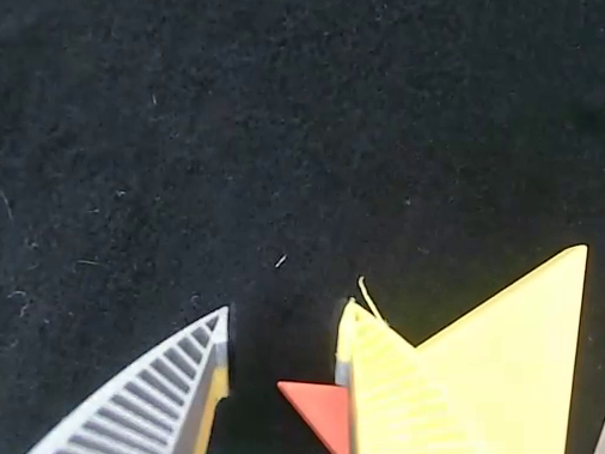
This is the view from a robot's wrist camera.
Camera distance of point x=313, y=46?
It's about 158 mm away.
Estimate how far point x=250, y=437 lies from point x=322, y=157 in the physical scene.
Roughly 78 mm.
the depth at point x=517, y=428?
Its depth is about 134 mm.
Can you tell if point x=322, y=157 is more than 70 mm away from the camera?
yep
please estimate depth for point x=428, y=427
About 88 mm from the camera.
